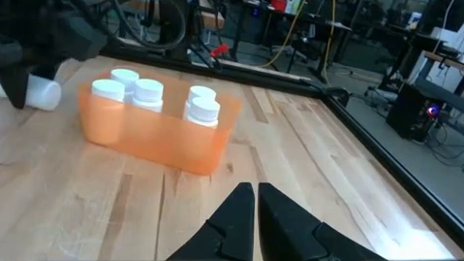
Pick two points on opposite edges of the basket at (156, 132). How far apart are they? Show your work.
Real size ~ 17.6 cm
Edges: (78, 97), (229, 138)
Size in pixels = sqrt((229 - 78)**2 + (138 - 97)**2) = 156 px
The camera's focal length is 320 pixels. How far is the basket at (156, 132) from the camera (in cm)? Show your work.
Depth = focal length * real size / size in pixels = 320 * 17.6 / 156 = 36.1 cm
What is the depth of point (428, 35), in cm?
348.6
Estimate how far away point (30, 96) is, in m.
0.404
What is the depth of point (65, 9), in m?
0.374
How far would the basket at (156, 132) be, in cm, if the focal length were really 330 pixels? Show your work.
Depth = focal length * real size / size in pixels = 330 * 17.6 / 156 = 37.2 cm
